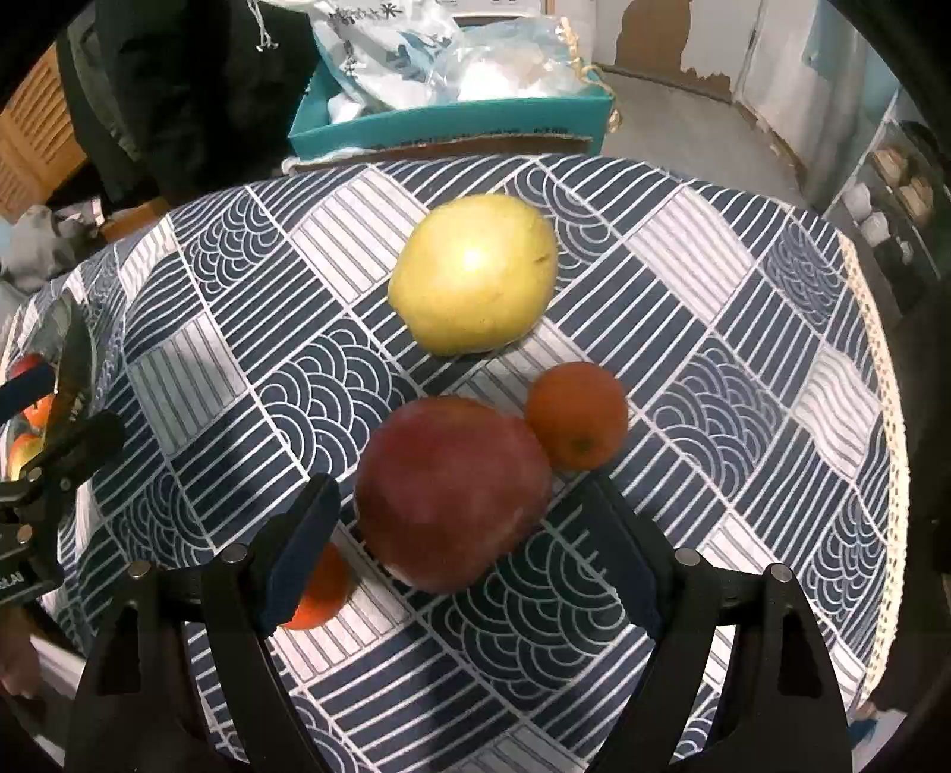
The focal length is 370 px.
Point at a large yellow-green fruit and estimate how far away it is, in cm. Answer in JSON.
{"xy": [473, 277], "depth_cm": 13.7}
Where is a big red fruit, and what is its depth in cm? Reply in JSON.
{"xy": [452, 491], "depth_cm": 9.4}
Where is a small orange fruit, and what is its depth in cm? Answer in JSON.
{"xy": [577, 414], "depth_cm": 13.4}
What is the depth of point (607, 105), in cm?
28.0
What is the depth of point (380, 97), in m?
0.316
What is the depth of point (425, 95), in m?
0.326
